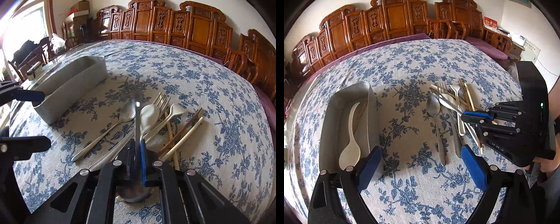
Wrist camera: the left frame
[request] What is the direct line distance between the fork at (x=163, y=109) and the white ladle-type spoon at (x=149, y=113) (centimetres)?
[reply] Looks like 3.8 cm.
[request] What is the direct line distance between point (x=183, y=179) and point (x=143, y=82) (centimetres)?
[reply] Looks like 21.9 cm.
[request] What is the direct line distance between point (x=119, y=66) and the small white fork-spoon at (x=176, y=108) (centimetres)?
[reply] Looks like 24.0 cm.
